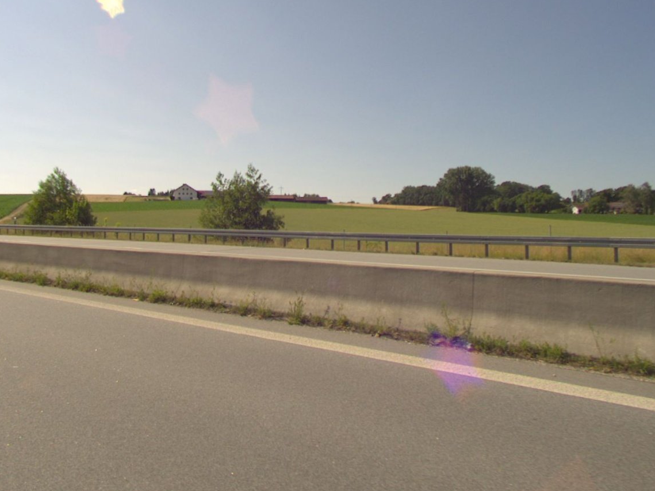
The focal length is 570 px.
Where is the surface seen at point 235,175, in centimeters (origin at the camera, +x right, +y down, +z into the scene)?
(-561, -413, 3423)

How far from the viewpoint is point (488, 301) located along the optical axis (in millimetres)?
6541

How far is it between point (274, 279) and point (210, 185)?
1109 inches

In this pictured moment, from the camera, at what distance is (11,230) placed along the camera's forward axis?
41.6m

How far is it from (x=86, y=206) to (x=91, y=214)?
163cm

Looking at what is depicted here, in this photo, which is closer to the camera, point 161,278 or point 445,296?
point 445,296

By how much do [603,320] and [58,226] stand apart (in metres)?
45.4

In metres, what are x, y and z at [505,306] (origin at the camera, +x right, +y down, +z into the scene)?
(1.89, 0.62, 6.44)

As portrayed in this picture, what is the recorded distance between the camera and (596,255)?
69.3ft

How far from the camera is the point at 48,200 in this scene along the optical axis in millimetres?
46465

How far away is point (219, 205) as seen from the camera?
3483cm

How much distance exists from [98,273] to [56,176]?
133ft

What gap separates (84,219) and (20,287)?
35636 mm

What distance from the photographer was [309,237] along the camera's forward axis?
1004 inches

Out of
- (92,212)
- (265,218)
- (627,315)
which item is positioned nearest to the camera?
(627,315)

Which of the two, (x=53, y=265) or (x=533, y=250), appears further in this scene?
(x=533, y=250)

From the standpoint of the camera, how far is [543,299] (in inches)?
246

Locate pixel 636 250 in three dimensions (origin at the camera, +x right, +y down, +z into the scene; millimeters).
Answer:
(10309, 125, 20613)

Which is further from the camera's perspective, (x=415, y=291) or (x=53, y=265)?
(x=53, y=265)

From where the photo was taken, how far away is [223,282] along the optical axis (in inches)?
350

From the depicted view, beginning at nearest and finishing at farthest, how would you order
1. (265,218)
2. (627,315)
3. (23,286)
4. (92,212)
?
(627,315) < (23,286) < (265,218) < (92,212)

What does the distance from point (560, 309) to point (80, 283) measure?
855cm

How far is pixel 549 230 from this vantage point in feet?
73.4
